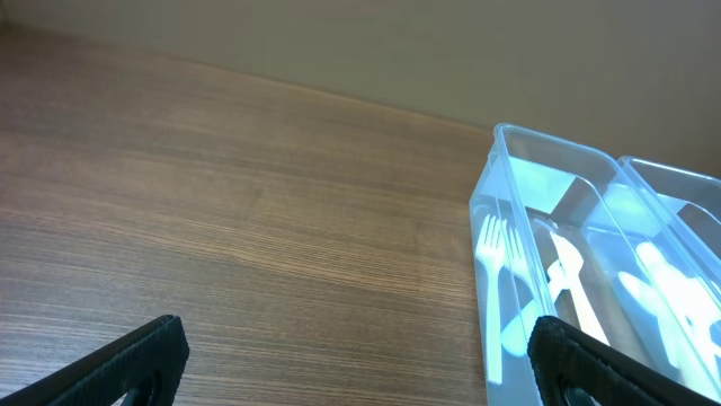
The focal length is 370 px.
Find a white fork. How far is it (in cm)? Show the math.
Position in the image: (491, 244)
Endpoints: (487, 379), (491, 215)
Size in the image = sqrt((491 - 487)**2 + (379 - 215)**2) = 164 px
Physical size ~ 14.2 cm
Depth = focal length * physical size / size in the image = 370 * 14.2 / 164 = 32.0 cm
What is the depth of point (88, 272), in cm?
26.3
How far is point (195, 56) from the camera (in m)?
0.566
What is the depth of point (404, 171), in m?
0.464
